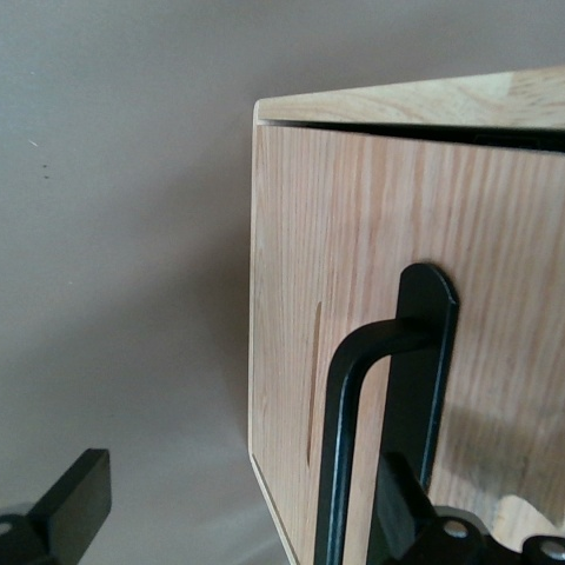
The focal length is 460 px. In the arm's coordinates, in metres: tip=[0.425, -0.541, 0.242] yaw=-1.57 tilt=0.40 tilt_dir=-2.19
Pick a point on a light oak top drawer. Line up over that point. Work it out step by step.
Light oak top drawer: at (519, 319)
Where the gripper would land: (163, 250)
Error right in the image ~ 0.063 m
Error up in the image ~ 0.058 m (measured in the arm's xy plane; from this camera angle, the point appears below the landing spot)
Image right, in the arm's axes = (cos(yaw), sin(yaw)) = (cos(-1.57), sin(-1.57)) = (0.001, -1.000)
Image up, in the arm's axes = (-sin(yaw), cos(yaw)) = (1.000, 0.001)
Move = error right * image right + error up * image up = 0.063 * (0.001, -1.000) + 0.058 * (1.000, 0.001) = (0.058, -0.063) m
Goal = tip + move = (0.425, -0.541) + (0.058, -0.063) = (0.483, -0.604) m
Distance to move = sqrt(0.058**2 + (-0.063)**2) = 0.086 m
Already lined up (within 0.02 m)? 0.086 >= 0.02, so no
